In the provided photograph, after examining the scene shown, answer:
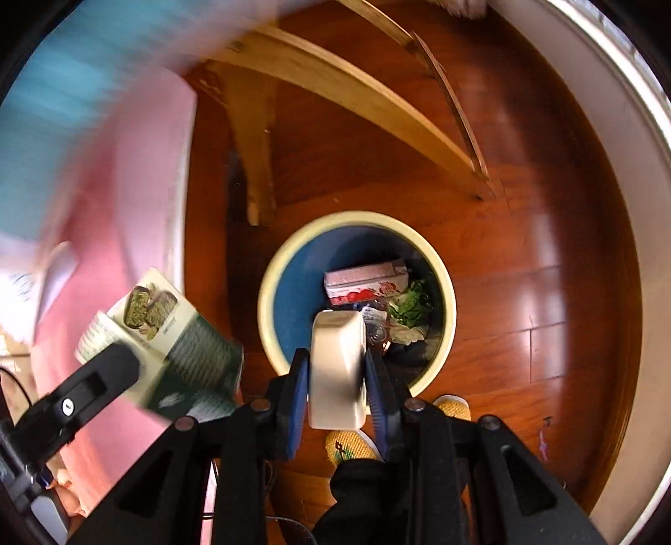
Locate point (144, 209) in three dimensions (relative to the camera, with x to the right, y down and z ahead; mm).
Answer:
(-275, -114, 280)

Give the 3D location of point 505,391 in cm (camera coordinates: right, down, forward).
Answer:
(36.1, 21.9, 42.7)

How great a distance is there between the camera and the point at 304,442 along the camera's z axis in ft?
1.888

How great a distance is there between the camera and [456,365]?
1.526 ft

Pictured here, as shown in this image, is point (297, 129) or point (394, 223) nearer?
point (394, 223)

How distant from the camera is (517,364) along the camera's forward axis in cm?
42.2

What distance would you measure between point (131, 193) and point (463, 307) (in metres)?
0.600

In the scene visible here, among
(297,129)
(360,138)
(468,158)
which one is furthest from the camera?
(297,129)

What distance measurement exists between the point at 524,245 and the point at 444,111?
1.226 feet

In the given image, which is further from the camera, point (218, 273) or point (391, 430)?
point (218, 273)

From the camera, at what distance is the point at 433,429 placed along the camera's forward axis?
2.47 inches

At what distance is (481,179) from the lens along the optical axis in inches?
13.52

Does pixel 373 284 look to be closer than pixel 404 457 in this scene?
No

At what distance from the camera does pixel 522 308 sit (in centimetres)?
42.3

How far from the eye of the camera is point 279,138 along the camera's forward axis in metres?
0.608

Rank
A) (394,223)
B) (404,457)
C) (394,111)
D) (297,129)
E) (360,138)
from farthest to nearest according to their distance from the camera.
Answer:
(297,129)
(360,138)
(394,223)
(394,111)
(404,457)

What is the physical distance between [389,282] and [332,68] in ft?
1.057

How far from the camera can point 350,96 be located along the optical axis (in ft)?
0.583

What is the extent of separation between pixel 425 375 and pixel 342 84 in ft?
0.960

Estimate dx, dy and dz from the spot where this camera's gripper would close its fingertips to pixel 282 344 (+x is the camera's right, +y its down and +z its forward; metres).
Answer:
(-0.074, 0.039, 0.205)

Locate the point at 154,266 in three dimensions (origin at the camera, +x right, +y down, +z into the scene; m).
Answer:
(-0.259, -0.032, 0.298)

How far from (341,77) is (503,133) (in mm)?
516

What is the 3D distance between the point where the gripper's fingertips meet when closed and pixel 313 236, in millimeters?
211

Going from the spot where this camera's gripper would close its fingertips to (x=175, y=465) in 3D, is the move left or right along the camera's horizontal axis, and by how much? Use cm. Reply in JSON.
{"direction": "left", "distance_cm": 4.3}

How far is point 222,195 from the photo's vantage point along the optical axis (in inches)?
19.06

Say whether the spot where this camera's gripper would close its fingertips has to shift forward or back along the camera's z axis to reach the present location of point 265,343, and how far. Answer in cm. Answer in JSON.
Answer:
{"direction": "forward", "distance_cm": 19.2}

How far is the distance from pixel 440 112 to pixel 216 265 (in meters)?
0.623
